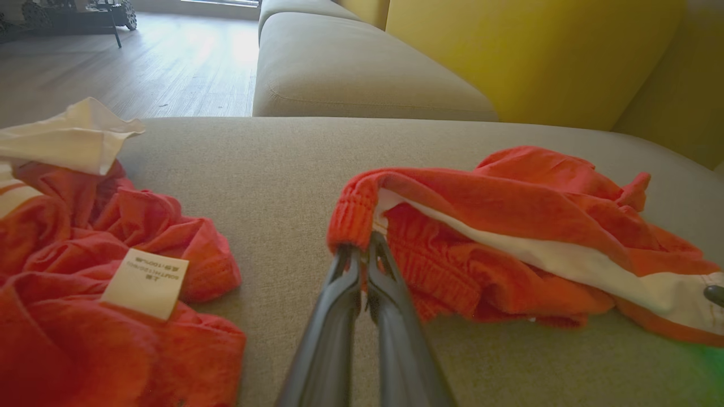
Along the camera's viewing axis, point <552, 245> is 6 in out.
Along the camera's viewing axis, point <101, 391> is 3 in out.
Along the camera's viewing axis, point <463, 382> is 6 in out.
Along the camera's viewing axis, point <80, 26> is 69 in out.
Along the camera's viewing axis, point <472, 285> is 5 in out.
